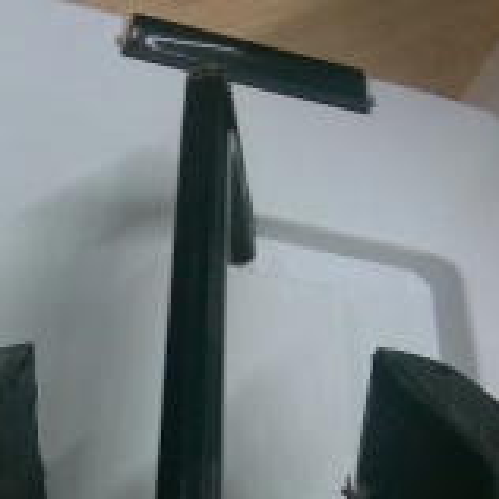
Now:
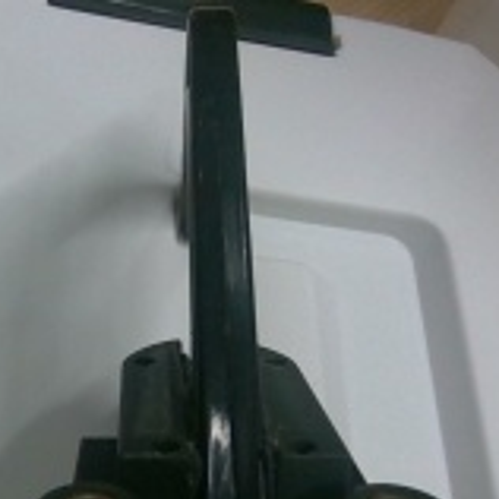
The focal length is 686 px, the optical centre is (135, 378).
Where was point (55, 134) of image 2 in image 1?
[123, 162]
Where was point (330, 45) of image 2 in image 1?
[364, 104]
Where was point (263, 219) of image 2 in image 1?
[296, 247]
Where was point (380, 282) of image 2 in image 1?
[401, 309]
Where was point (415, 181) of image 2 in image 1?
[436, 224]
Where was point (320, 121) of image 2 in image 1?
[354, 167]
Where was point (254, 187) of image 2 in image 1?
[293, 220]
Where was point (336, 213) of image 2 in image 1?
[365, 246]
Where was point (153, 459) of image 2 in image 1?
on the gripper
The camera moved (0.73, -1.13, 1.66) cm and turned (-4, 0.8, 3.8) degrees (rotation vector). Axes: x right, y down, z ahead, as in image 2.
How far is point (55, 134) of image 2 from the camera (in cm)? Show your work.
In image 1: (123, 162)
Lens distortion: small
Corrected for the turn = (123, 162) rotated by (4, -0.8, -3.8) degrees = (97, 110)
Shift in x = 97 − 55 = 42 px
Pixels from centre = 97 − 135 = -38 px
Depth = (focal length × move right − pixels from centre × move ahead) ÷ shift = (686 × 0.73 − (-38) × 1.66) ÷ 42 = (500.78 − (-63.08)) ÷ 42 = 563.86 ÷ 42 = 13.4 cm
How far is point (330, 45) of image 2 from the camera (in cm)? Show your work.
In image 1: (364, 104)
Lens distortion: small
Corrected for the turn = (364, 104) rotated by (4, -0.8, -3.8) degrees = (340, 33)
Shift in y = 33 − 45 = -12 px
Pixels from centre = 33 − 378 = -345 px
Depth = (focal length × move down − pixels from centre × move ahead) ÷ shift = (686 × (-1.13) − (-345) × 1.66) ÷ (-12) = (-775.18 − (-572.7)) ÷ (-12) = -202.48 ÷ (-12) = 16.9 cm
